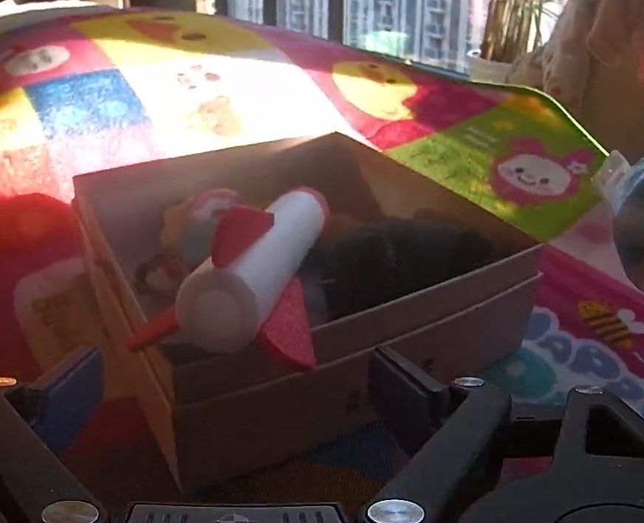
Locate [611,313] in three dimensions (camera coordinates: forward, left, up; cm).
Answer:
(32.8, -19.3, -3.7)

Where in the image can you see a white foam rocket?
[252,261]

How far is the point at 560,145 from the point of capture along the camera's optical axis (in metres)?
0.53

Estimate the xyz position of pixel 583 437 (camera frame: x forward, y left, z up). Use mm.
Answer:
(81, -44, -29)

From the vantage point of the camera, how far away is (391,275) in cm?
24.1

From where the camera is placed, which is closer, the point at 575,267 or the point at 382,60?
the point at 575,267

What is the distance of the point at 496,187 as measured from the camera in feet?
1.57

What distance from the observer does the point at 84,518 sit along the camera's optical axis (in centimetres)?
5.9

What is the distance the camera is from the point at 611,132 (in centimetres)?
95.6

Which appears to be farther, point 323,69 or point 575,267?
point 323,69

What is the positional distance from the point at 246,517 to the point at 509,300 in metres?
0.23

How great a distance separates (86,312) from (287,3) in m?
3.37

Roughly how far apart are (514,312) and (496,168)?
26.5 centimetres

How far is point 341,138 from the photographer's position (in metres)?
0.38

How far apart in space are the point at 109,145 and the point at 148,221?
12.2cm

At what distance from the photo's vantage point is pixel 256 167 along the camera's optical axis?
0.36m

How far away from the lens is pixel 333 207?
38.6cm

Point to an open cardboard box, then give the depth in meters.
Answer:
(438, 315), 0.239 meters

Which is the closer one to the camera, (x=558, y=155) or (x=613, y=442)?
(x=613, y=442)
